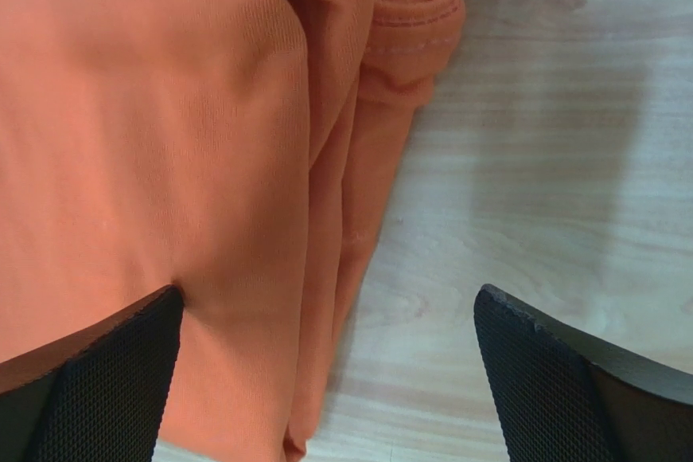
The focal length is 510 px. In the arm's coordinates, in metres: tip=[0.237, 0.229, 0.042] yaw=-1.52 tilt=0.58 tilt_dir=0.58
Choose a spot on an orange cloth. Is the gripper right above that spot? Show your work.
Orange cloth: at (122, 115)
Going straight down, the gripper lands at: (352, 266)
Error right in the image ≈ -0.055 m
Error up in the image ≈ 0.051 m
Image right, in the arm's axes = (cos(yaw), sin(yaw)) = (cos(-1.52), sin(-1.52)) = (0.051, -0.999)
Image up, in the arm's axes = (-sin(yaw), cos(yaw)) = (0.999, 0.051)
Move = error right × image right + error up × image up = -0.055 × (0.051, -0.999) + 0.051 × (0.999, 0.051) = (0.048, 0.058) m
New position = tip + move = (0.237, 0.229) + (0.048, 0.058) = (0.285, 0.287) m
Length of the move = √(0.048² + 0.058²) = 0.075 m
Lined up (within 0.02 m)? 0.075 ≥ 0.02, so no
